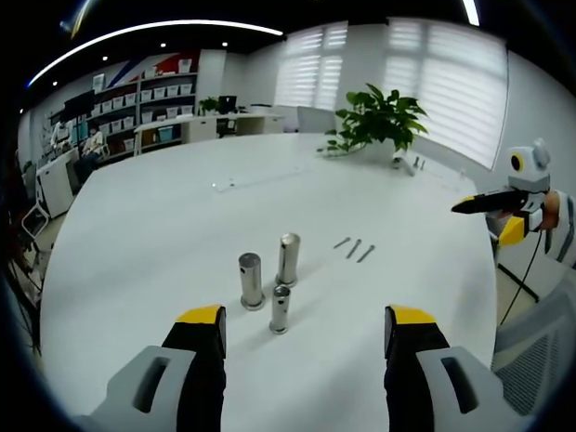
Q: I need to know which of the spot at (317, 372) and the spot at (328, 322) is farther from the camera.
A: The spot at (328, 322) is the more distant one.
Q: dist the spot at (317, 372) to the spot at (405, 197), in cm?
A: The distance is about 52.1 cm.
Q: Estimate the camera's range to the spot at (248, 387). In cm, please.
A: Looks like 11.6 cm.
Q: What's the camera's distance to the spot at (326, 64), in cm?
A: The depth is 251.4 cm.
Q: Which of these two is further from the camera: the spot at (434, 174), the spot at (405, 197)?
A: The spot at (434, 174) is more distant.
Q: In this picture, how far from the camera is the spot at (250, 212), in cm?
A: The depth is 34.8 cm.
